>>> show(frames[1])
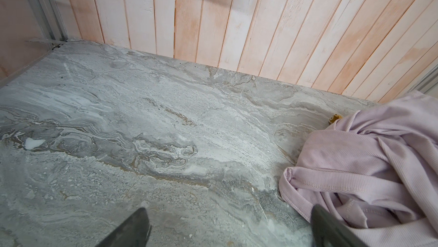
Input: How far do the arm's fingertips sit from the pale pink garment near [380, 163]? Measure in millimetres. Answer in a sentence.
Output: Measured at the fingertips, my distance to the pale pink garment near [380, 163] is 234 millimetres.
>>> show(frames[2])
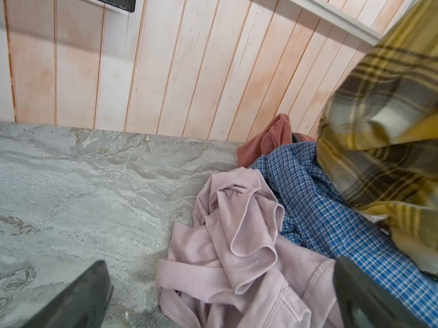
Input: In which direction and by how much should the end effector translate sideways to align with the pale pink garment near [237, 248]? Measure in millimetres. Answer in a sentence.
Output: I need to move sideways to line up with the pale pink garment near [237, 248], and the move is 21 millimetres right.
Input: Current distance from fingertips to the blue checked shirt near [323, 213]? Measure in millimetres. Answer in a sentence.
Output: The straight-line distance between the gripper tips and the blue checked shirt near [323, 213] is 192 millimetres.
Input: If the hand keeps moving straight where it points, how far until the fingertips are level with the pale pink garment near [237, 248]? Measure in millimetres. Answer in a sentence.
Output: Along where the gripper points, the separation between its tips and the pale pink garment near [237, 248] is 125 millimetres.
